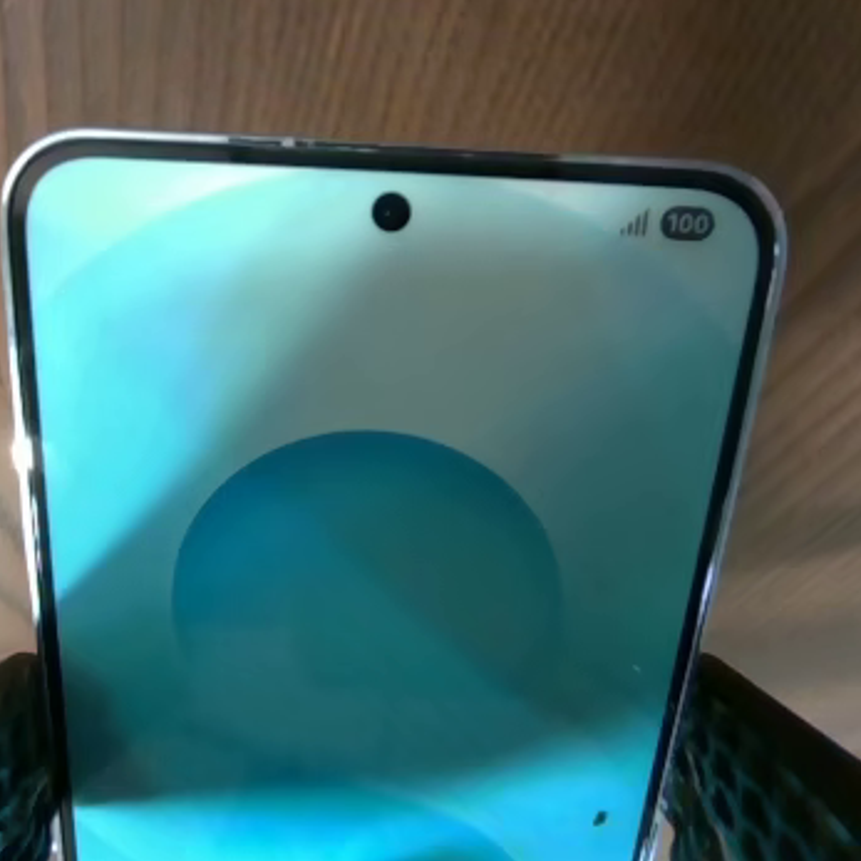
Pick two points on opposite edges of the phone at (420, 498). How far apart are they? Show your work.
True span: about 7.1 cm
Edges: (23, 498), (730, 498)
Span in the image = 730 - 23 = 707 px
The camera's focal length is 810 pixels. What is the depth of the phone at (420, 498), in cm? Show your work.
Depth = focal length * true span / span in the image = 810 * 7.1 / 707 = 8.1 cm
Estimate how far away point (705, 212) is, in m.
0.070
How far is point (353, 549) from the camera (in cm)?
8.2
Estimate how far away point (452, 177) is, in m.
0.070
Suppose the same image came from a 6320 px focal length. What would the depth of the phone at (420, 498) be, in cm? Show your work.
Depth = focal length * true span / span in the image = 6320 * 7.1 / 707 = 63.5 cm
